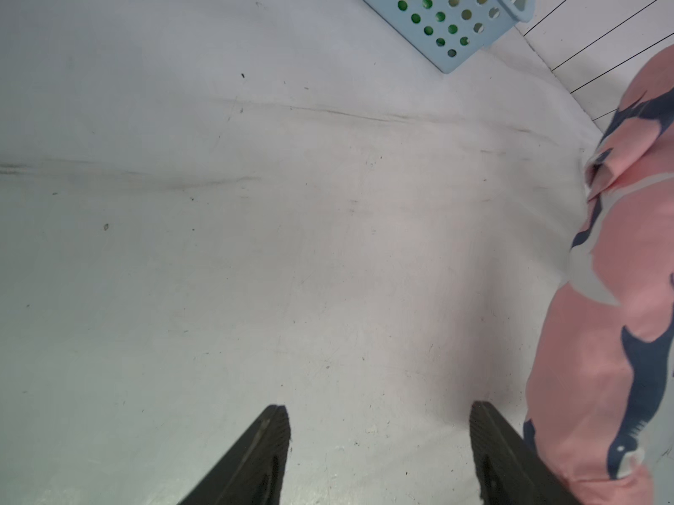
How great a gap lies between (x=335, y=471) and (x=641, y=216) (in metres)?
0.25

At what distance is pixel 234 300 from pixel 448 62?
0.28 meters

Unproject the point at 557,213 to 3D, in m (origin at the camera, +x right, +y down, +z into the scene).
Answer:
(0.306, -0.050, 0.364)

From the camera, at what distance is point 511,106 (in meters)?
0.34

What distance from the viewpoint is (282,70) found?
0.21 meters

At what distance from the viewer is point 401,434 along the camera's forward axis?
221 mm

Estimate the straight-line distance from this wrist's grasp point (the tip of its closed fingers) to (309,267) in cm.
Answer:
11.9

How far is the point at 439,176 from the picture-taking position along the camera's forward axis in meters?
0.27

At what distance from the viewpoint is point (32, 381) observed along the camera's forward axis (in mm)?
142

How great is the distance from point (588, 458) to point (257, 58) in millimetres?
316

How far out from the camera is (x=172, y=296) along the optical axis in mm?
167

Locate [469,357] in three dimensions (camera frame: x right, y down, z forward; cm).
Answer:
(12.9, 9.5, 26.3)

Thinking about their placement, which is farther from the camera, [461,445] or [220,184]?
[461,445]

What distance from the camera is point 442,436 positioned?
23.9 cm

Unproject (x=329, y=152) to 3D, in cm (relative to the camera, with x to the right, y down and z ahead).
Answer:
(-0.5, -7.2, 21.9)

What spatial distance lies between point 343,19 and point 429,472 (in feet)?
1.19

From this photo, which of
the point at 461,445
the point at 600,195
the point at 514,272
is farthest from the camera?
the point at 514,272

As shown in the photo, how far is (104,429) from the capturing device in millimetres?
150

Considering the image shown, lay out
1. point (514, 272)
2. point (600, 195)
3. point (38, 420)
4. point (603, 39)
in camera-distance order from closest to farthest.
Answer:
point (38, 420) < point (600, 195) < point (514, 272) < point (603, 39)

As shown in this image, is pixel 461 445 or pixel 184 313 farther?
pixel 461 445

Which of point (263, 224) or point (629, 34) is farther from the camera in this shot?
point (629, 34)

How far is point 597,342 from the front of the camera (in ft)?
0.51

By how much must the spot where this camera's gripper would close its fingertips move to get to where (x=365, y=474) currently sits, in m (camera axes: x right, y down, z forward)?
(0.013, 0.101, 0.110)

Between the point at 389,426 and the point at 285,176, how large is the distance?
194 mm

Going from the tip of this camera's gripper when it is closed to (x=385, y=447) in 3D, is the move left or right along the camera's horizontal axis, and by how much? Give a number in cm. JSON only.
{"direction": "right", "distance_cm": 2.9}

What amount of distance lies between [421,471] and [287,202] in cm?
22.7

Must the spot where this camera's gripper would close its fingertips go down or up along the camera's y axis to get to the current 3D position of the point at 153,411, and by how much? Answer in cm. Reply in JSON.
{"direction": "down", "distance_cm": 2.8}
